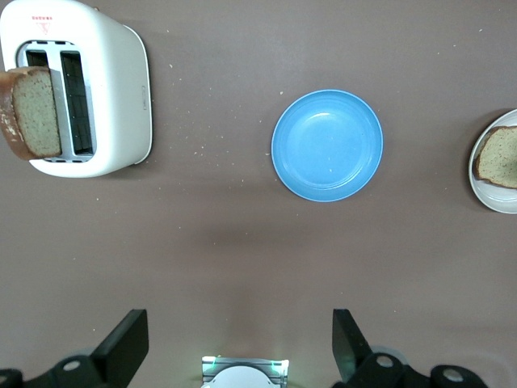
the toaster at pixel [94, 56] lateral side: left
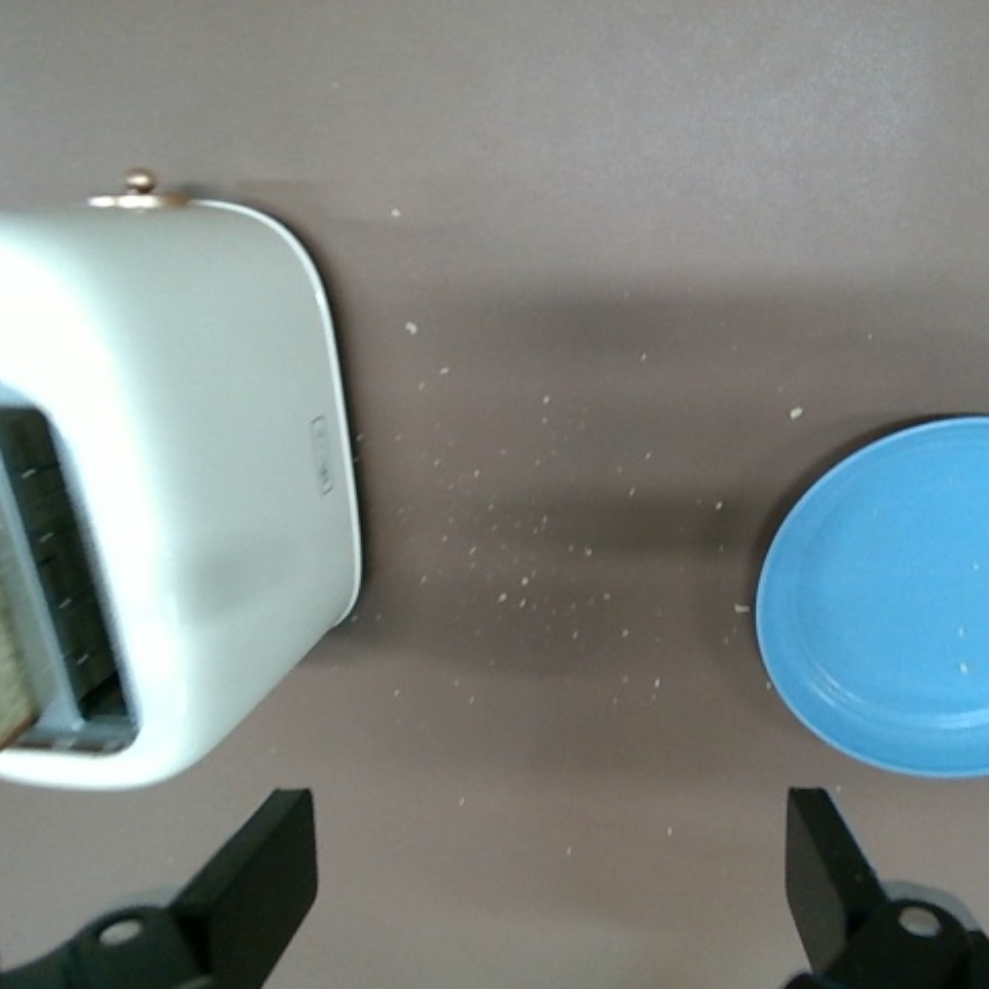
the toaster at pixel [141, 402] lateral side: left
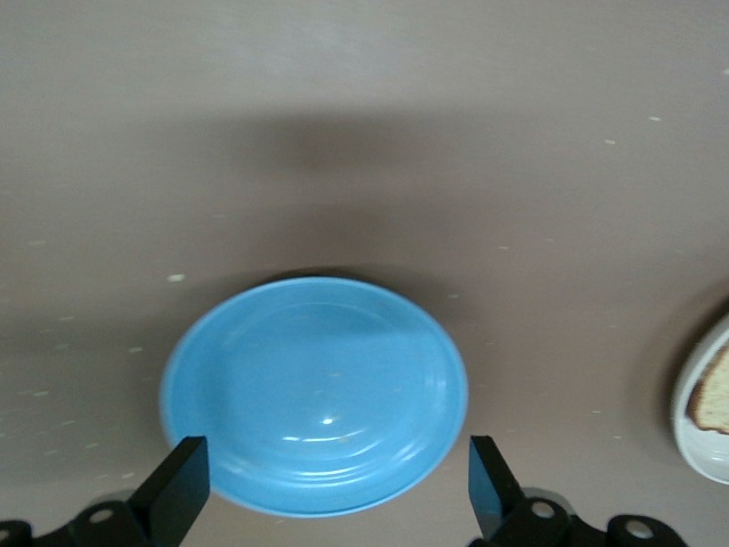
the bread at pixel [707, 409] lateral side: right
